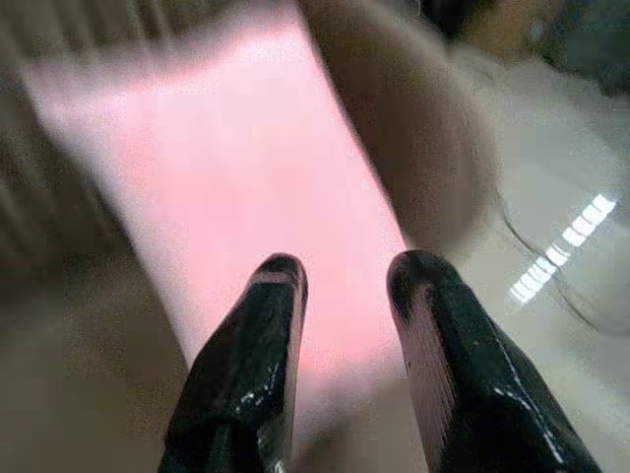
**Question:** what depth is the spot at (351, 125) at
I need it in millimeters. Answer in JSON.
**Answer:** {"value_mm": 488}

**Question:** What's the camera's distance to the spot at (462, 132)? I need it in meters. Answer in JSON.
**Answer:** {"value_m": 0.471}

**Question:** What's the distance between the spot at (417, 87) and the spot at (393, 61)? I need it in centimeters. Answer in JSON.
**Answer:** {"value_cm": 4.2}

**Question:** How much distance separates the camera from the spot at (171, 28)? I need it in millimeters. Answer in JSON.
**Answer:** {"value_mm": 433}

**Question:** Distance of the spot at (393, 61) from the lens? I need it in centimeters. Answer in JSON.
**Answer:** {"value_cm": 47.3}

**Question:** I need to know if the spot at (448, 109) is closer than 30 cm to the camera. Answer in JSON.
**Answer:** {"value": false}

